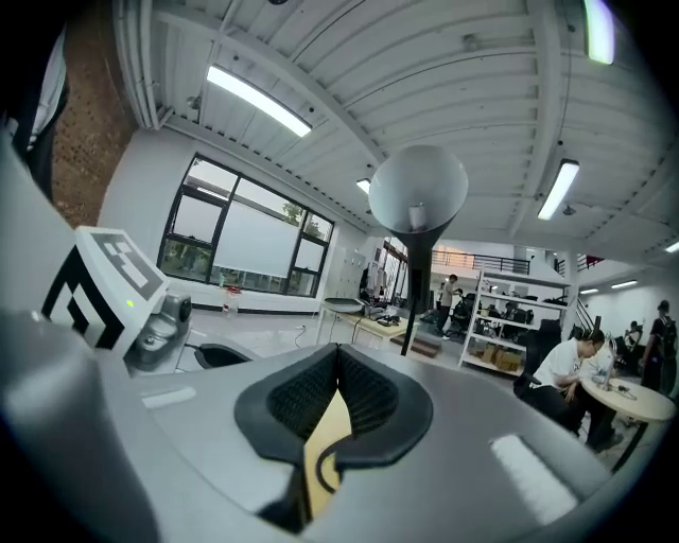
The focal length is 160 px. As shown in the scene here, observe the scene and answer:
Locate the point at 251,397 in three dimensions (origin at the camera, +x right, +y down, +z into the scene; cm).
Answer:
(-3.4, 5.0, 4.8)

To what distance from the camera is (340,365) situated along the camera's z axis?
0.095 m

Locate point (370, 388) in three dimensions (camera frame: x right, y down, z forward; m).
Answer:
(0.016, 0.063, 0.072)

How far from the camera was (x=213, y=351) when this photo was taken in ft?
0.393

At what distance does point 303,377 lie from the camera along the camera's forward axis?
7.0 cm

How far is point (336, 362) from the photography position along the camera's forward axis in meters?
0.096

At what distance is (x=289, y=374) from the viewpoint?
0.065 m

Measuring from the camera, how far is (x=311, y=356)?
8.5 cm

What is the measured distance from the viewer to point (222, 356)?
124 mm

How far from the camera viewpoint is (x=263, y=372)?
6.3 centimetres

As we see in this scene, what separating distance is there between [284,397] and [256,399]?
1.5 cm

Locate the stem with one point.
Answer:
(415, 301)
